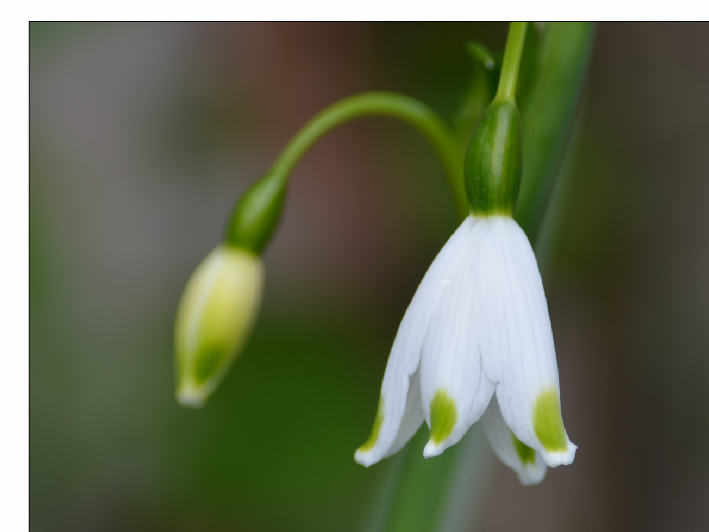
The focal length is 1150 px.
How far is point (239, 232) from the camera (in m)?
0.09
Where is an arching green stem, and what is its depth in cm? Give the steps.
Position in the image: (345, 110)
Opposite edges: (231, 215), (439, 117)
Size in the image = √((439 - 231)² + (215 - 117)²) = 230 px
Actual size ≈ 1.7 cm
Depth = focal length · actual size / size in the image = 1150 · 1.7 / 230 = 8.5 cm
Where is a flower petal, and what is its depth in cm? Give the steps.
Position in the image: (518, 339)
Opposite edges: (492, 217), (548, 465)
Size in the image = √((548 - 492)² + (465 - 217)²) = 254 px
Actual size ≈ 1.6 cm
Depth = focal length · actual size / size in the image = 1150 · 1.6 / 254 = 7.2 cm
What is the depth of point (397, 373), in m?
0.07
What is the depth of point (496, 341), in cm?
7.2
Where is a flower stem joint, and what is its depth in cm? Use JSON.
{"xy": [494, 161], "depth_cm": 7.2}
